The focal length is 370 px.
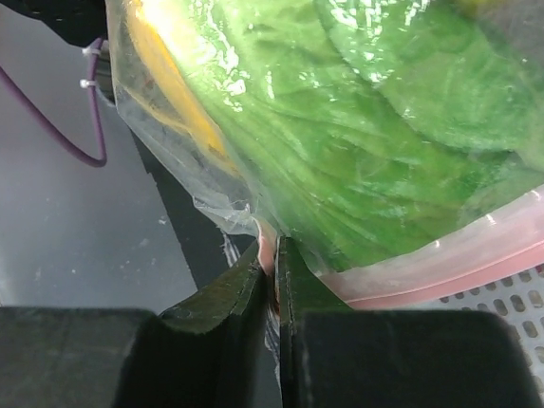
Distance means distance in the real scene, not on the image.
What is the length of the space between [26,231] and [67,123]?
6.84 inches

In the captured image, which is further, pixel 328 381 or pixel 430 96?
pixel 430 96

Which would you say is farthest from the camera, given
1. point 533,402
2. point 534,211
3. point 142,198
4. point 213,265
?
point 142,198

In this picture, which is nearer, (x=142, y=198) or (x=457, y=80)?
(x=457, y=80)

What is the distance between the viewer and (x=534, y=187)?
0.106 metres

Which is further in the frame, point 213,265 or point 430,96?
point 213,265

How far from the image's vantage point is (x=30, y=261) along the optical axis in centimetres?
50.1

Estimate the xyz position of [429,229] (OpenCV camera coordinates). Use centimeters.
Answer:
(4.8, 0.8, 11.0)

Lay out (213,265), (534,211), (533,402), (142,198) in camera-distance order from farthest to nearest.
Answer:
(142,198) → (213,265) → (534,211) → (533,402)

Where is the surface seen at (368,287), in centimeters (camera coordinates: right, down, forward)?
(3.1, 2.7, 11.9)

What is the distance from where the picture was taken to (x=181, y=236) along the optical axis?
34.9 cm

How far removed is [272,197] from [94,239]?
0.360 meters

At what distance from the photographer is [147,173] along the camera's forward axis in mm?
365

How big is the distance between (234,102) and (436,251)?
0.255ft

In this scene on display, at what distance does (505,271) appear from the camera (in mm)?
106

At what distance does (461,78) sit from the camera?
107 millimetres

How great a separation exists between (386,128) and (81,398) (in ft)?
0.325

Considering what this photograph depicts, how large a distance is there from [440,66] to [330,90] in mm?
33

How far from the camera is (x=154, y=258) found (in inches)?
14.67

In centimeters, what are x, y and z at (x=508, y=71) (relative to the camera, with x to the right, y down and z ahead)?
(7.0, -3.9, 10.6)

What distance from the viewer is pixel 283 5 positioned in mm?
109

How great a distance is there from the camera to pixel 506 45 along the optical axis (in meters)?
0.108

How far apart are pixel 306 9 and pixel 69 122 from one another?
15.67 inches
